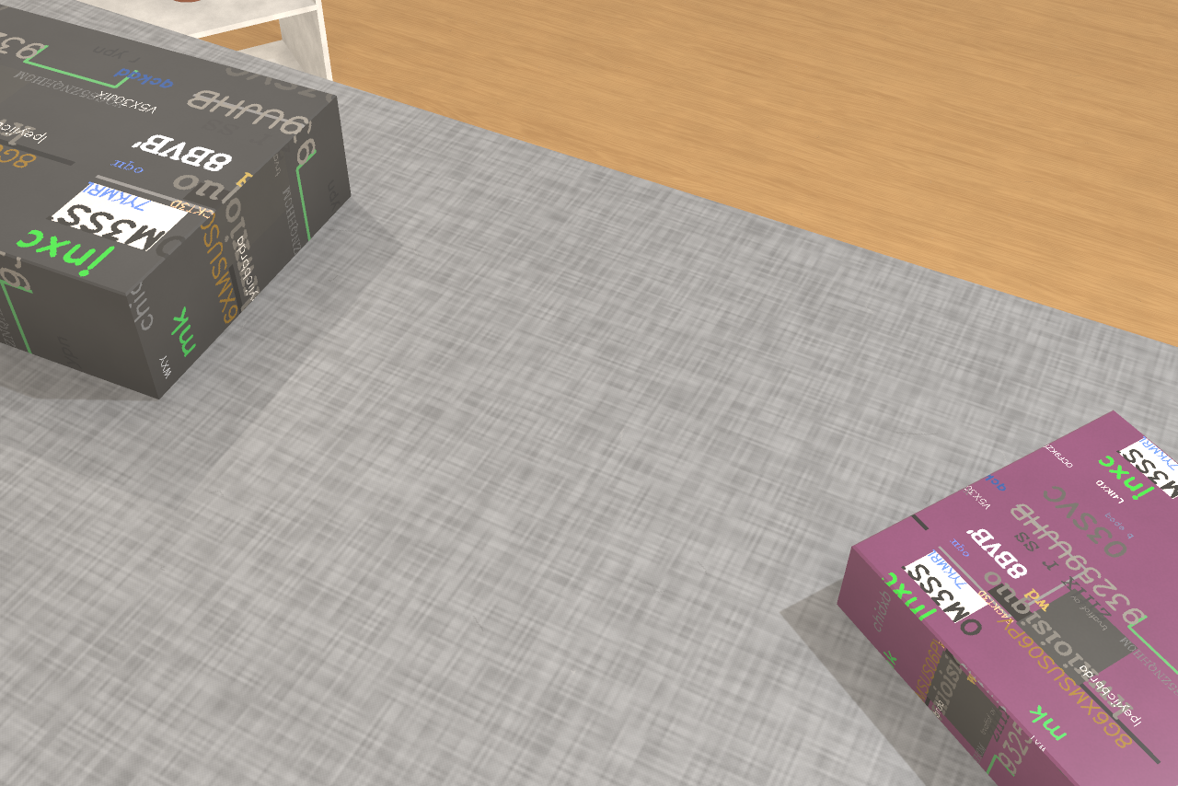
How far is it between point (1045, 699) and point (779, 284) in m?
0.25

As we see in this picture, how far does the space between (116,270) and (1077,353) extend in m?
0.40

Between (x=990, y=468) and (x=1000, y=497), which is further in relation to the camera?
(x=990, y=468)

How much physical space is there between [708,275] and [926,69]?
176.4 centimetres

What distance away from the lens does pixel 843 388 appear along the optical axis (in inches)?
21.59

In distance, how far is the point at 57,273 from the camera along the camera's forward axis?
0.51 metres

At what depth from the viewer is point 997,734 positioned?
411 mm

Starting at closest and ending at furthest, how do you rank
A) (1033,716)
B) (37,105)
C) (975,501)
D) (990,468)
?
1. (1033,716)
2. (975,501)
3. (990,468)
4. (37,105)

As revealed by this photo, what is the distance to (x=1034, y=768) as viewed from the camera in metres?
0.40

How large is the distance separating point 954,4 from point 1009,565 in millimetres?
2138

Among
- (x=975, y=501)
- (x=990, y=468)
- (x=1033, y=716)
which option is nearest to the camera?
(x=1033, y=716)

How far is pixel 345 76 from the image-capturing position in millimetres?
2168

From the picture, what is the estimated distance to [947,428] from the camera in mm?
533

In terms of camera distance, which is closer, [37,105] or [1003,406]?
[1003,406]

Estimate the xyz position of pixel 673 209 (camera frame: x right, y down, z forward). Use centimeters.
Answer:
(4.1, -8.9, 63.3)

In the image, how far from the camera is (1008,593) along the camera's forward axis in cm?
43.2

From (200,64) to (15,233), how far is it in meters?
0.14

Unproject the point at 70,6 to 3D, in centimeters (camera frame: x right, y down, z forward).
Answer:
(-30.3, -22.5, 76.0)

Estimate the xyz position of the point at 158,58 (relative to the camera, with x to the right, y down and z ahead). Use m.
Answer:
(-0.203, -0.158, 0.614)

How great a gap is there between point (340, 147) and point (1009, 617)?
367 mm

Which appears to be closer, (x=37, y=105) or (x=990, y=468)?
(x=990, y=468)

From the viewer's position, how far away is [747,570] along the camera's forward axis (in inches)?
18.95

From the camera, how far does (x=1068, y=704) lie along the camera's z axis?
40.3cm
